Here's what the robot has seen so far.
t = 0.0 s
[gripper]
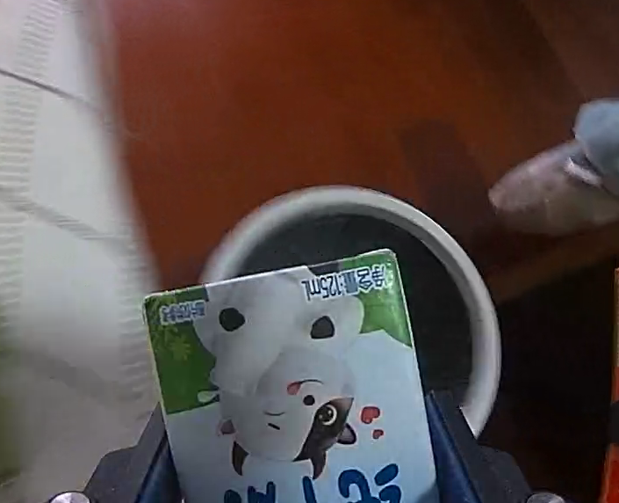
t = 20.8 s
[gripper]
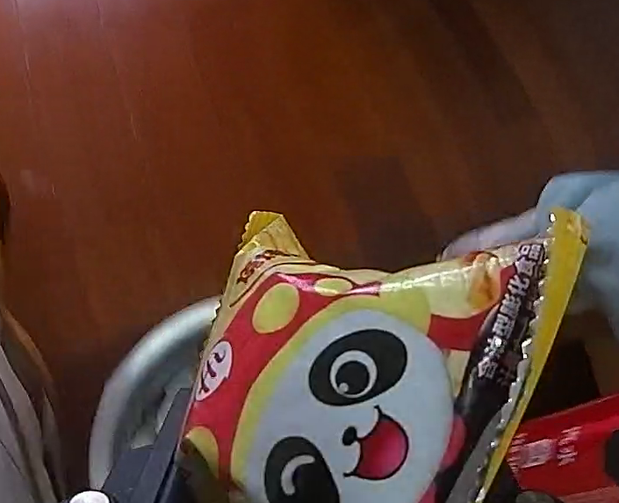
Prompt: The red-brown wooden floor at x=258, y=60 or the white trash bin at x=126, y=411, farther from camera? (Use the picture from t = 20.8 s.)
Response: red-brown wooden floor

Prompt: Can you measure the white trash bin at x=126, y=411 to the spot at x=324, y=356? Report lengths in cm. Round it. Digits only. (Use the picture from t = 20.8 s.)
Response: 31

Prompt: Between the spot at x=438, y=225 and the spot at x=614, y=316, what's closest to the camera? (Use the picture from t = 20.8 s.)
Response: spot at x=614, y=316

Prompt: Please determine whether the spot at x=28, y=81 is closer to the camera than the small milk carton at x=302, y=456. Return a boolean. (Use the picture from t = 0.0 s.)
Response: False

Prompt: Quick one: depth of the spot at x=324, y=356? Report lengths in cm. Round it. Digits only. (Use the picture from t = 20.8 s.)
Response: 9

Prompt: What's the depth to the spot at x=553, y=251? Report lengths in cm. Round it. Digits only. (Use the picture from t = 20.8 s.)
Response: 8

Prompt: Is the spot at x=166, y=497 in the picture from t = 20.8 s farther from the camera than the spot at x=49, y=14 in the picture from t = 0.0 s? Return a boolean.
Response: False

